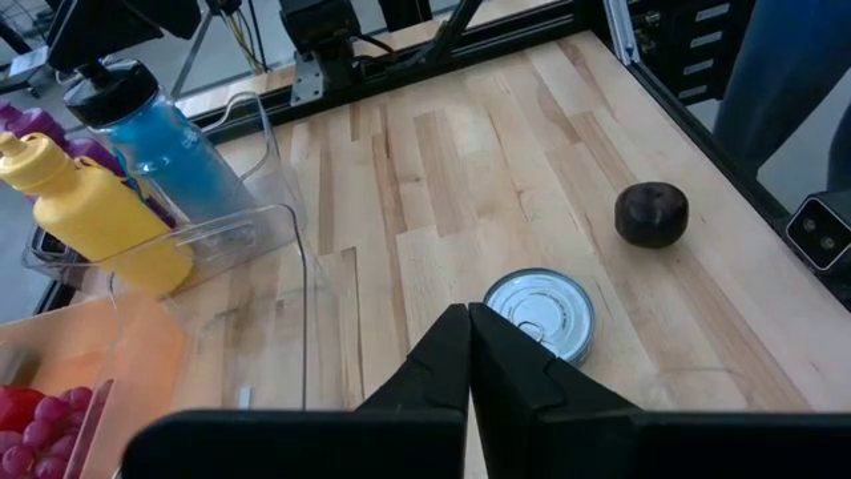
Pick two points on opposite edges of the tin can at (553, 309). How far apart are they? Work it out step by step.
Real size ≈ 8.0 cm
Edge pixels: (507, 275), (592, 337)
Apparent size = √((592 − 507)² + (337 − 275)²) = 105 px
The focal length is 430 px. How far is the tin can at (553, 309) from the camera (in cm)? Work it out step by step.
Distance = focal length × real size ÷ apparent size = 430 × 8.0 ÷ 105 = 32.8 cm
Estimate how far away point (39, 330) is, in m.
0.416
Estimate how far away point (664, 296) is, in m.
0.341
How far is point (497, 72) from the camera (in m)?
0.592
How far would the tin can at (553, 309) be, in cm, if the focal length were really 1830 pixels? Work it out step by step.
Distance = focal length × real size ÷ apparent size = 1830 × 8.0 ÷ 105 = 139.4 cm
